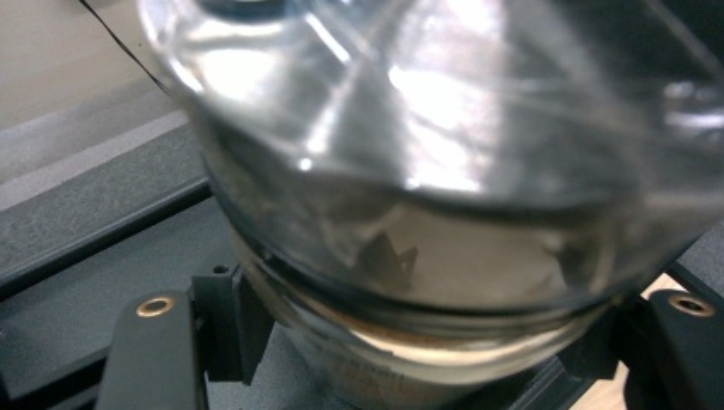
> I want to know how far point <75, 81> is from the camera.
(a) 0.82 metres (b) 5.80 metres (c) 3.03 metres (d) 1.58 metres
(d) 1.58 metres
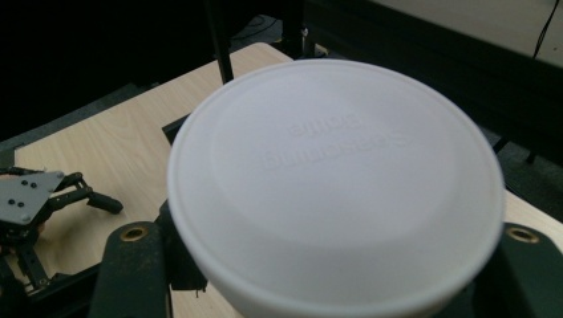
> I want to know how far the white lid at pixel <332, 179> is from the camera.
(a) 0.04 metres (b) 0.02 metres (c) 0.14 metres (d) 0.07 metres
(d) 0.07 metres
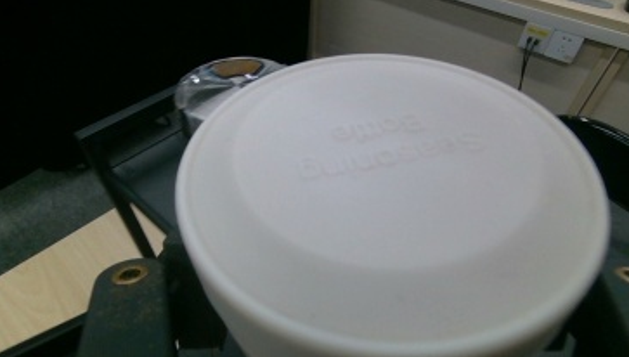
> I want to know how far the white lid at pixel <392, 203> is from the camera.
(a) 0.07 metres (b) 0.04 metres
(a) 0.07 metres
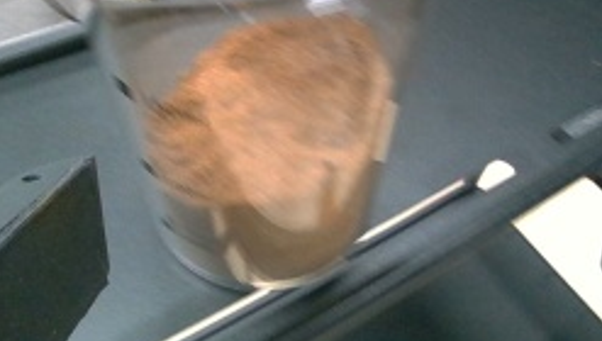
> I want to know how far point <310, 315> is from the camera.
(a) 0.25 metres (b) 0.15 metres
(b) 0.15 metres
